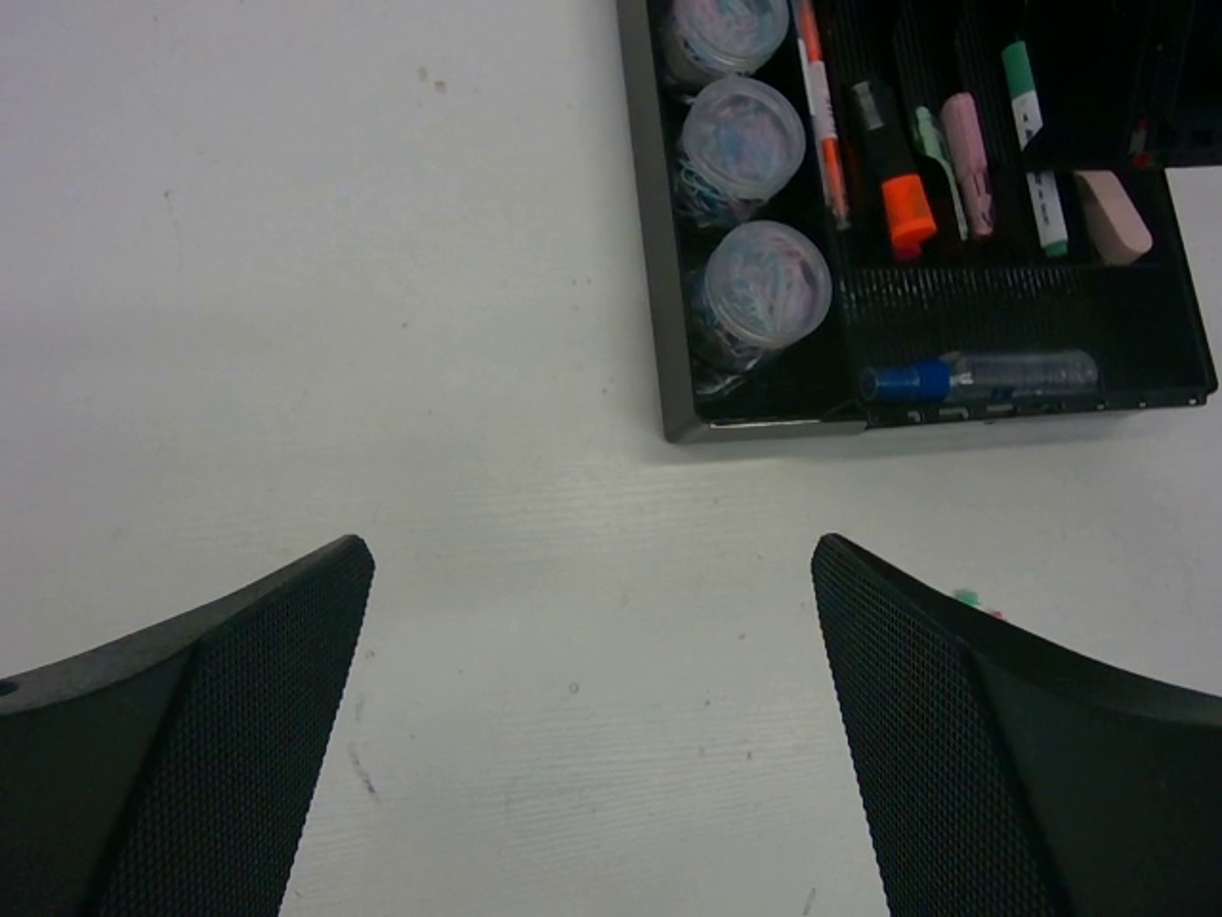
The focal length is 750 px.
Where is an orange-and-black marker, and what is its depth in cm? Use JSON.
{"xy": [909, 218], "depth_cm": 38.6}
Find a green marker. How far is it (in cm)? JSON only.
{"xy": [1028, 119], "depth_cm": 39.5}
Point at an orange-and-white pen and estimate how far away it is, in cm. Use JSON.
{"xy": [812, 48], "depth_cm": 42.8}
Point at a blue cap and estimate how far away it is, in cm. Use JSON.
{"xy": [923, 381], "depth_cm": 38.0}
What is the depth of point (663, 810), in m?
0.344
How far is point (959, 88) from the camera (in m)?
0.447
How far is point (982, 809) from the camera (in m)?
0.080
